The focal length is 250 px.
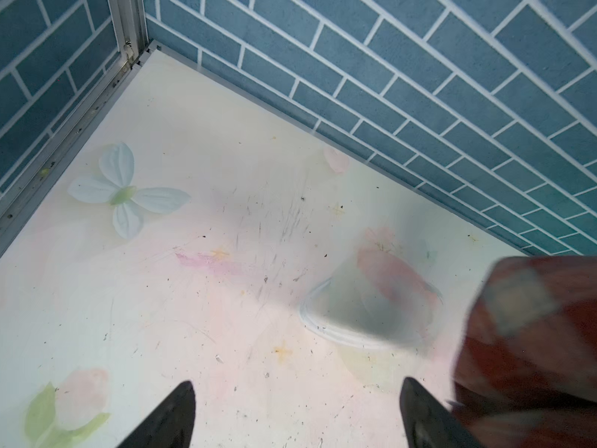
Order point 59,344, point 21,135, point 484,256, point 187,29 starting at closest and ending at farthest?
point 59,344
point 21,135
point 187,29
point 484,256

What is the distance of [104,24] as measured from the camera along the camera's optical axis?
1.209 ft

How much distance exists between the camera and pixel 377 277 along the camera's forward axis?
39.4 centimetres

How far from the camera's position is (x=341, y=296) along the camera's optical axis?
1.163 ft

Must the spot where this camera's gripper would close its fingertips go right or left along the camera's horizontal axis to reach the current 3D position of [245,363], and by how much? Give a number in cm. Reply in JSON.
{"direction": "left", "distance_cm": 5.9}

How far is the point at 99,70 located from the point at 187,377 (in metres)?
0.423

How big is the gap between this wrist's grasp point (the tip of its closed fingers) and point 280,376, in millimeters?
223

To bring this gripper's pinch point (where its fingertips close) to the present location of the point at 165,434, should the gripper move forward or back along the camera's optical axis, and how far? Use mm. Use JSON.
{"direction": "back", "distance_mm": 25}

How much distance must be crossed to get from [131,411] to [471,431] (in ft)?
0.912

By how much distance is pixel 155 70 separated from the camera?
376 mm

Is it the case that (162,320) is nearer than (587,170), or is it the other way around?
(162,320)

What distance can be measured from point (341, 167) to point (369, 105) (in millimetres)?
101

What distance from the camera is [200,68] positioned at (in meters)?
0.423

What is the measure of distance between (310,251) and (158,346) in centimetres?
21.1

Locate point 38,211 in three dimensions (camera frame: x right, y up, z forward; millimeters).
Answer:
(-263, 11, 254)

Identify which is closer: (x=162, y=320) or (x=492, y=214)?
(x=162, y=320)

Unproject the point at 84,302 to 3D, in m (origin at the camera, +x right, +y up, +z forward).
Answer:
(-0.208, -0.072, 0.240)

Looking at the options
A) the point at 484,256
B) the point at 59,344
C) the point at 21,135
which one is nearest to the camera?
the point at 59,344

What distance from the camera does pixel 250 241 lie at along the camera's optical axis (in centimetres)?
33.1

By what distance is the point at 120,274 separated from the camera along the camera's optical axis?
26.0cm

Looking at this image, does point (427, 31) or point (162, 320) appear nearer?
point (162, 320)

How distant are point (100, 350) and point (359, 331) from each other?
0.981ft

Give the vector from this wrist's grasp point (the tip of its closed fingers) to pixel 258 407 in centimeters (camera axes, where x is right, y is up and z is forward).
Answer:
(-4.2, -13.1, 17.2)

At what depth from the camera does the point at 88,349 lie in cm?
22.7

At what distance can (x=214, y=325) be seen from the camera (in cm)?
27.7

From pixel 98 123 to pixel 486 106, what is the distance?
1.707 feet

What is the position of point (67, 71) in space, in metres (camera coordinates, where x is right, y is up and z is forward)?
(-0.297, 0.183, 0.335)
